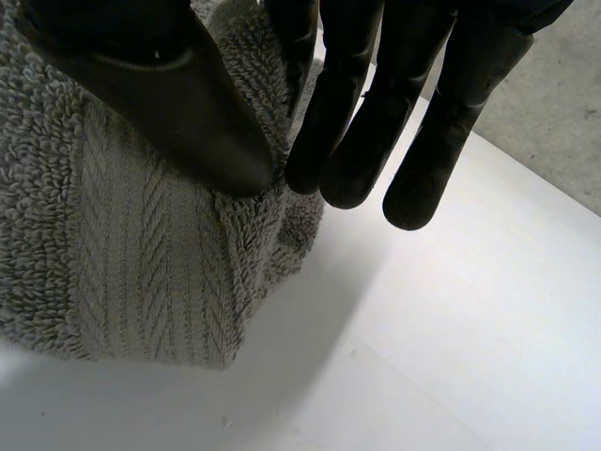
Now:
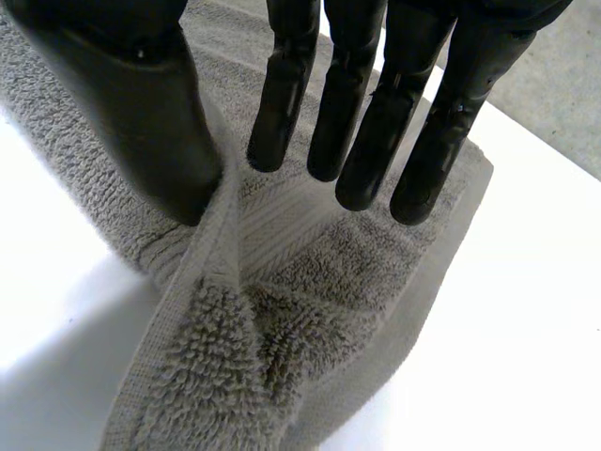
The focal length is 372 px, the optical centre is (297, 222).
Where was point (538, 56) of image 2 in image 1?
[513, 85]
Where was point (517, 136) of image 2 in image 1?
[499, 161]
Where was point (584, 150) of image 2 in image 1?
[562, 174]
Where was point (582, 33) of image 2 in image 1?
[553, 63]
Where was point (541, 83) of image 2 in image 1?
[518, 109]
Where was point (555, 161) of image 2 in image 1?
[536, 184]
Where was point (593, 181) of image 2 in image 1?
[573, 204]
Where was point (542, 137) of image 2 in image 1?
[521, 161]
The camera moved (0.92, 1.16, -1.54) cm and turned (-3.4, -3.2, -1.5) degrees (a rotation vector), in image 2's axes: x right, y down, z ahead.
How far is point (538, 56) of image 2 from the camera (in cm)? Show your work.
Same point in image 1: (513, 85)
Lens distortion: small
With the camera's turn undone = (513, 85) rotated by (3.4, 3.2, 1.5) degrees = (552, 60)
Shift in x = 552 - 538 = 14 px
Pixels from centre = 552 - 297 = 255 px
Depth = (focal length * move right - pixels from centre * move ahead) / shift = (372 * 0.92 - 255 * (-1.54)) / 14 = (342.24 - (-392.7)) / 14 = 734.94 / 14 = 52.5 cm
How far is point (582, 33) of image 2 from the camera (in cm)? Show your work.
Same point in image 1: (553, 63)
Lens distortion: small
With the camera's turn undone = (553, 63) rotated by (3.4, 3.2, 1.5) degrees = (598, 36)
Shift in x = 598 - 582 = 16 px
Pixels from centre = 598 - 297 = 301 px
Depth = (focal length * move right - pixels from centre * move ahead) / shift = (372 * 0.92 - 301 * (-1.54)) / 16 = (342.24 - (-463.54)) / 16 = 805.78 / 16 = 50.4 cm
